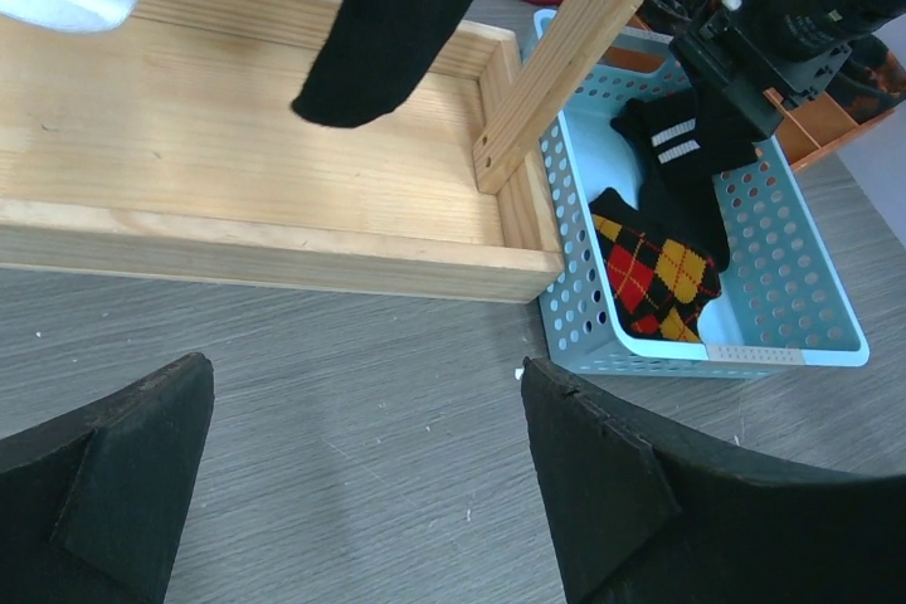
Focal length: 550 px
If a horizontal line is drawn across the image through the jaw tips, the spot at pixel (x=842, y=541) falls below it.
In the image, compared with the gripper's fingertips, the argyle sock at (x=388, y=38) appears higher.
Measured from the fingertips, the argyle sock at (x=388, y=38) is 0.121 m away.
